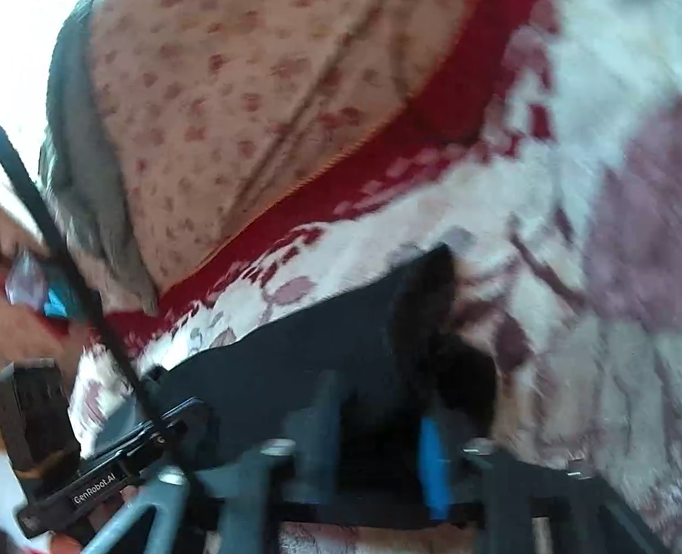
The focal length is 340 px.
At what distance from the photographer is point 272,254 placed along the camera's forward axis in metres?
0.353

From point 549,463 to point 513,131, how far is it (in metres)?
0.186

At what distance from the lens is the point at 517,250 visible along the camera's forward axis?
152mm

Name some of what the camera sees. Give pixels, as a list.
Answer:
- pants (422,324)

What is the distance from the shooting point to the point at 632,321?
83 millimetres

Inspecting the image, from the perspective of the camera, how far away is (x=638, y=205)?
8.1 centimetres

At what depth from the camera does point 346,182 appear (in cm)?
33.3

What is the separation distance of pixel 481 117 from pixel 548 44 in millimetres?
92

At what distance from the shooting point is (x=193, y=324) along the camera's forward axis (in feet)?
1.446

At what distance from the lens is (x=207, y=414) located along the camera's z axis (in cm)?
21.0

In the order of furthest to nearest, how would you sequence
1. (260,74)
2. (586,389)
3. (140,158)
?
(140,158), (260,74), (586,389)

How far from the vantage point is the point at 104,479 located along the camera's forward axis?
125 millimetres

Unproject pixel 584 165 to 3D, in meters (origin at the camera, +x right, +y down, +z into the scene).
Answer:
(0.105, -0.051, 0.116)

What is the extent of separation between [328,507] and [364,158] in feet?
1.052

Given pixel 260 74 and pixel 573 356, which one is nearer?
pixel 573 356

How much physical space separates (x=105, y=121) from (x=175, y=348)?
1.478ft

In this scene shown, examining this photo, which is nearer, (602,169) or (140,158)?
(602,169)

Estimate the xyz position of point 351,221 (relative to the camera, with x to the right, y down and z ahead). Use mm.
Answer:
(8, -45, 274)
